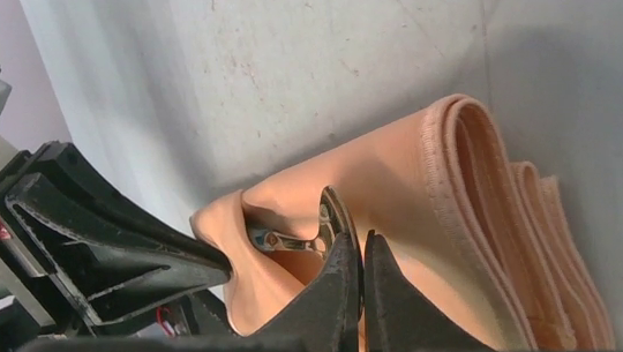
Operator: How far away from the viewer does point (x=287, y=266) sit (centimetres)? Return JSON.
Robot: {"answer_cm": 23.0}
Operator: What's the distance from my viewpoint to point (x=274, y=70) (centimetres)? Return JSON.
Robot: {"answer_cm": 21.4}
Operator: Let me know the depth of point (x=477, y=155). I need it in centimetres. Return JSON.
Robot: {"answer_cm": 11.5}
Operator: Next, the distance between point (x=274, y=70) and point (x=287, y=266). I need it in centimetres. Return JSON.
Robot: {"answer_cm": 8.7}
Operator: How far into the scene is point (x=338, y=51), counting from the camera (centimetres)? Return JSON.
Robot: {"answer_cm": 17.5}
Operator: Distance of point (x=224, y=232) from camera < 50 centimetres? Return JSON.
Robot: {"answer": true}
